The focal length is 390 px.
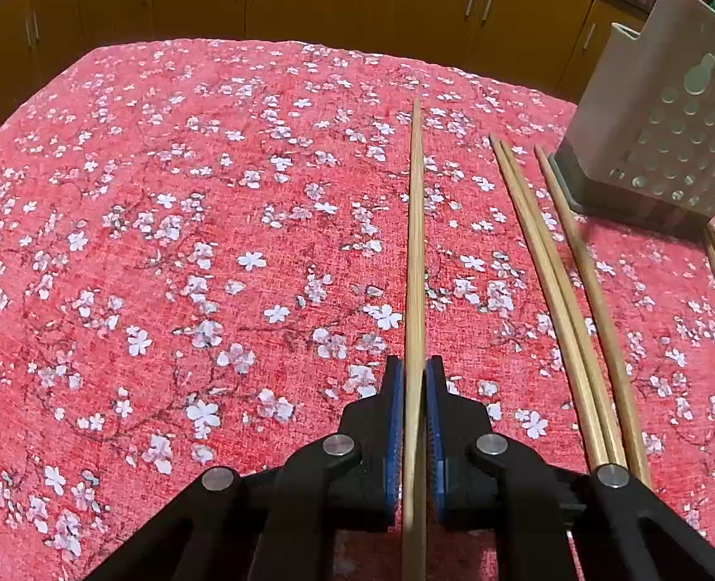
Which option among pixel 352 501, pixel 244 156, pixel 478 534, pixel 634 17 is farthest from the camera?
pixel 634 17

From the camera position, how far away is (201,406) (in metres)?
0.116

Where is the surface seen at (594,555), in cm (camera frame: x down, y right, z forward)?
(4.9, 4.0, 4.8)

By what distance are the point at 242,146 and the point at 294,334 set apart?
0.117 meters

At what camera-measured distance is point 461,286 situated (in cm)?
15.5

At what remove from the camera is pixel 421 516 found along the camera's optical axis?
10.0 cm

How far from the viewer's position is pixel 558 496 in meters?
0.061

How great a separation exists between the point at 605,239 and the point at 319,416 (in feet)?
0.579

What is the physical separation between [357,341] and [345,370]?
12 millimetres

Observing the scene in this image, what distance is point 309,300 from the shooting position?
14.4cm

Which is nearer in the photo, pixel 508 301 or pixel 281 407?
pixel 281 407

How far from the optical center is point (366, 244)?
163 mm

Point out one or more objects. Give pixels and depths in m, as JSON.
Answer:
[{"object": "beige perforated utensil holder", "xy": [688, 139], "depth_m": 0.142}, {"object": "pale bamboo chopstick", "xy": [416, 253], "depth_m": 0.160}, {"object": "red floral cloth", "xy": [161, 240], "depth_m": 0.152}]

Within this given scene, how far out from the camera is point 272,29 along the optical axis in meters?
1.069

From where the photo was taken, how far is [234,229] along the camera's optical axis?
0.525 feet

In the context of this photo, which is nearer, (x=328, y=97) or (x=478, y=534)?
(x=478, y=534)

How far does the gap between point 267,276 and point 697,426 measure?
20.1 centimetres

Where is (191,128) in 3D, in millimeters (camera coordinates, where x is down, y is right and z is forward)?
(-92, -100, 202)
